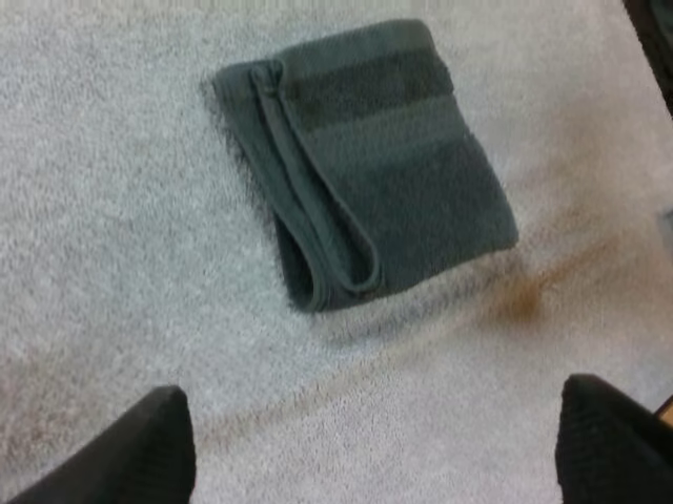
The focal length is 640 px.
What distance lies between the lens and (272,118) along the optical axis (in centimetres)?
34.0

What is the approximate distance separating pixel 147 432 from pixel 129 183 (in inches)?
9.32

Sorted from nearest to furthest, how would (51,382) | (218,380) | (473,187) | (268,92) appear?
(51,382) < (218,380) < (268,92) < (473,187)

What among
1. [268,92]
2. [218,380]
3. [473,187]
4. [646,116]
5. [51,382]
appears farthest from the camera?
[646,116]

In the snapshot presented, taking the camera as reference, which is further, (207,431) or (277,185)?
(277,185)

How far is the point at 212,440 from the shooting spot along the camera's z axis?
295 millimetres

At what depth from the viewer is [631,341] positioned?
0.474m

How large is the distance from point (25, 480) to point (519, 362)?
28.3 cm

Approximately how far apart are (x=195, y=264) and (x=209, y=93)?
91 millimetres

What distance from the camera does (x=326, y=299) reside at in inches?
13.11

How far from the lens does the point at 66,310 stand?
0.274 metres

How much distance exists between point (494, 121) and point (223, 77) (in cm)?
19.9

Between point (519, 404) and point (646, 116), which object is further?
point (646, 116)

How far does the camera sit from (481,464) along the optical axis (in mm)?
376

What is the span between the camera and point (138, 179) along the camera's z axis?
30.2 cm

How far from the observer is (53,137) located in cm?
28.6

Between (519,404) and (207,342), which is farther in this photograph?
(519,404)

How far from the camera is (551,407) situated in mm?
416

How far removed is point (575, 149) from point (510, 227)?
0.402 ft

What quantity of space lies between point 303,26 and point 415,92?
0.252 ft

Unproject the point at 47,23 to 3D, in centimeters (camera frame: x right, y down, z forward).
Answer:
(-13.9, -11.0, 29.6)

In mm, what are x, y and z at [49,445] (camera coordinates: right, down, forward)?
(-121, 73, 259)

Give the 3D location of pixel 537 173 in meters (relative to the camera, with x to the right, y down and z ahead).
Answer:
(0.133, -0.064, 0.455)
